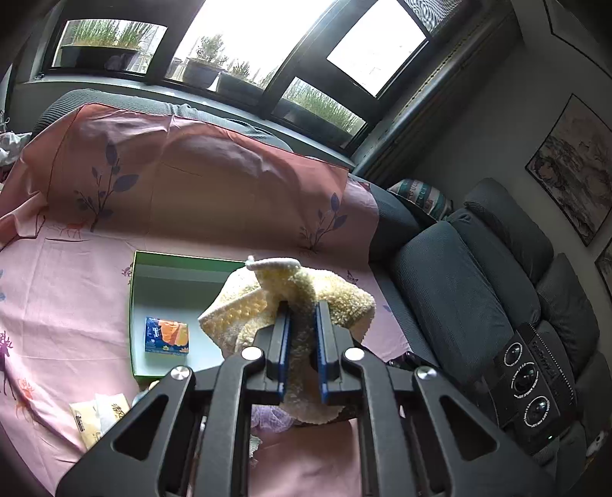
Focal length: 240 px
Question: I'd like the distance from the camera to the surface at (119, 266). No need to be exact. Reply in plain English.
Answer: I'd estimate 0.33m.

Question: Distance between the surface at (435, 426) and the surface at (267, 136) please
No need to be exact. Reply in plain English.
Answer: Roughly 0.68m.

Question: Let me know the depth of the surface at (267, 136). No need to be exact. Reply in plain English.
Answer: 0.60m or so.

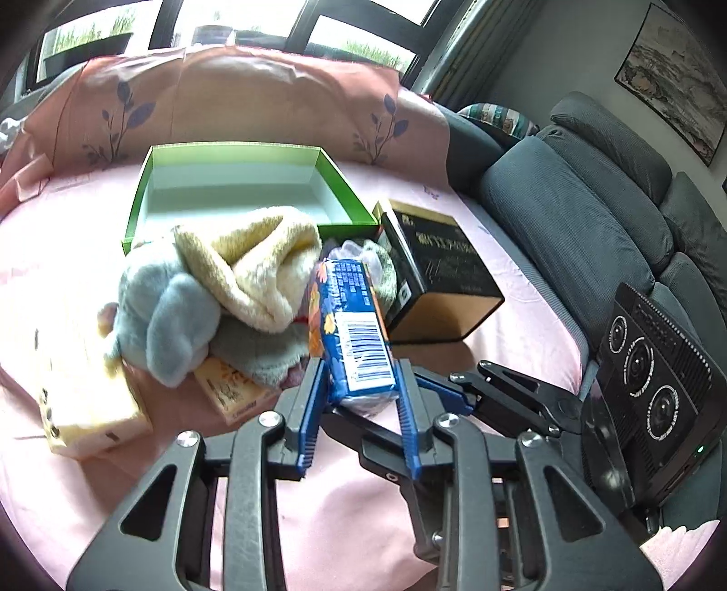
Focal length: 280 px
Question: I'd like the distance from the camera to the surface at (484, 160). No need to be exact. Reply in plain English.
Answer: I'd estimate 0.82m.

Question: Distance between the surface at (336, 267) and the surface at (540, 444) please
No need to be exact. Reply in plain English.
Answer: Roughly 0.11m.

Question: Let me know the depth of the surface at (301, 406). No need to be exact. Reply in plain English.
Answer: 0.08m or so.

